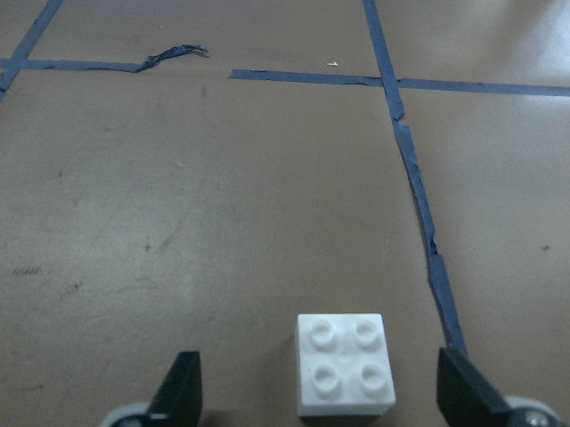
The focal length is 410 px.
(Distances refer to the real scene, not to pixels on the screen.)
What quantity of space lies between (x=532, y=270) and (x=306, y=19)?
23.5 cm

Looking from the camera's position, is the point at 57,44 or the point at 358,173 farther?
the point at 57,44

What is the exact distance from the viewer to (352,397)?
13.6 centimetres

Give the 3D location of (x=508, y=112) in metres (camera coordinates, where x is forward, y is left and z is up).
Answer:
(0.265, -0.143, 0.065)

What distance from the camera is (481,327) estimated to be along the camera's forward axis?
0.178m

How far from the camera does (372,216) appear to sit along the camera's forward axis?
209 millimetres

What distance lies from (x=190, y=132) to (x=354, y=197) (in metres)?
0.099

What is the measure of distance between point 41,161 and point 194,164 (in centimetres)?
7.9

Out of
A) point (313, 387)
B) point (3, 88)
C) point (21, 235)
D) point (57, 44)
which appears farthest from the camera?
point (57, 44)

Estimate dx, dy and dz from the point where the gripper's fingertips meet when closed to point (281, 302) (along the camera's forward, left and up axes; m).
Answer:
(0.018, 0.014, 0.019)

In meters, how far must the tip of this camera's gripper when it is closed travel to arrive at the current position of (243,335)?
0.032

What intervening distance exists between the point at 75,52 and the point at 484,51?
28.8cm

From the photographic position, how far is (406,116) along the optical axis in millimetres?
256

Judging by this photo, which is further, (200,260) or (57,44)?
(57,44)

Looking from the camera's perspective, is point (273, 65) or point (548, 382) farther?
point (273, 65)

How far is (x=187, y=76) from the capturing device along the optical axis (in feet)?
0.868

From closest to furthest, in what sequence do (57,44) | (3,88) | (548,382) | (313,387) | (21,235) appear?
1. (313,387)
2. (548,382)
3. (21,235)
4. (3,88)
5. (57,44)

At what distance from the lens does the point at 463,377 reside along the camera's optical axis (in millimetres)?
125

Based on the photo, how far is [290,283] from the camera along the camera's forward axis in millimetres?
184

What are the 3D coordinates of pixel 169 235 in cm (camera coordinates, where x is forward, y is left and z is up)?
(19.4, 5.5, -1.0)

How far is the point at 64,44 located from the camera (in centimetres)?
27.6

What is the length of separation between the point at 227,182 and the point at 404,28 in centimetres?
20.3

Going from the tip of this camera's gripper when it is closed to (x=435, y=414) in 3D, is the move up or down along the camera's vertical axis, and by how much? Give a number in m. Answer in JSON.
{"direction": "down", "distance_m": 0.019}

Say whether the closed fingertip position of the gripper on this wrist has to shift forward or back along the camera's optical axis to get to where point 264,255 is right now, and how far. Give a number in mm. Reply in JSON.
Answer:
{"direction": "forward", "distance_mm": 31}

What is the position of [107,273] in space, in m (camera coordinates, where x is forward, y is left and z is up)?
(0.181, 0.078, -0.026)

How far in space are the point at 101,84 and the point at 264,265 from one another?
0.525 feet

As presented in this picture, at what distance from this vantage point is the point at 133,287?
6.99 inches
